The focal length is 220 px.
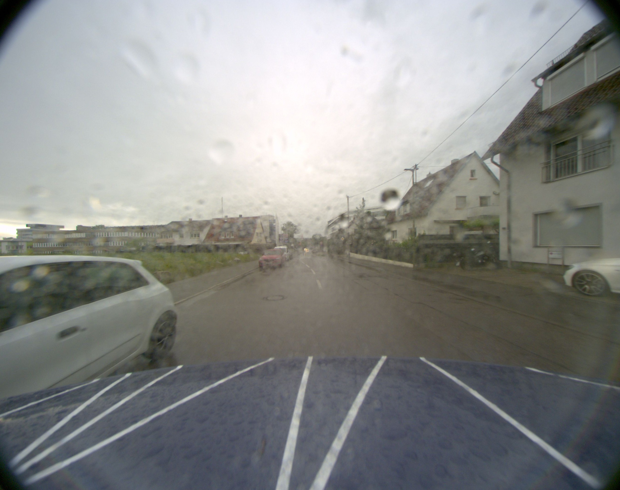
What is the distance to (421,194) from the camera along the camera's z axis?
2307cm

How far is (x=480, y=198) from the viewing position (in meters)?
19.7

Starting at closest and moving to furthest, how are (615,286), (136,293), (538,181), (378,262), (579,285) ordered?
(136,293)
(615,286)
(579,285)
(538,181)
(378,262)

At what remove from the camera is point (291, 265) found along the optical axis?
19733mm

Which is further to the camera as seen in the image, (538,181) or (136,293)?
(538,181)

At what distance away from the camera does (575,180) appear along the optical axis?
8.40 meters

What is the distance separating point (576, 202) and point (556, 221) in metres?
1.06

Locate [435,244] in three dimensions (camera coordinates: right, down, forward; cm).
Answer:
(761, -17, 1337)

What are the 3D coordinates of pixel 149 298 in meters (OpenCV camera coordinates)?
(-2.34, 0.74, 3.15)

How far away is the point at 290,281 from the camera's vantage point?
35.7ft

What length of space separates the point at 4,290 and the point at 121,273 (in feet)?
3.91

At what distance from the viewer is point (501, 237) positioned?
38.1 feet

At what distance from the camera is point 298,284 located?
967cm

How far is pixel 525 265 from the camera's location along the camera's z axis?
10499mm

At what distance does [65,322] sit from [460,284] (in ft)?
34.0

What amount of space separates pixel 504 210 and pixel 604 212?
12.9 feet

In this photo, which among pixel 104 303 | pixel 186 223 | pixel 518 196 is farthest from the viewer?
pixel 186 223

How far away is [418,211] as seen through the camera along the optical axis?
20719 millimetres

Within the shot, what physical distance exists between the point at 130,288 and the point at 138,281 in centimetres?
36

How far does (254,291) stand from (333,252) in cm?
4584

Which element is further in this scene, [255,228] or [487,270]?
[255,228]

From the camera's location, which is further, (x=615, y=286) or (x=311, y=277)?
(x=311, y=277)

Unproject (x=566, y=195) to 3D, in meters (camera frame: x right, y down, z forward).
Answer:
(10.16, -2.07, 8.69)
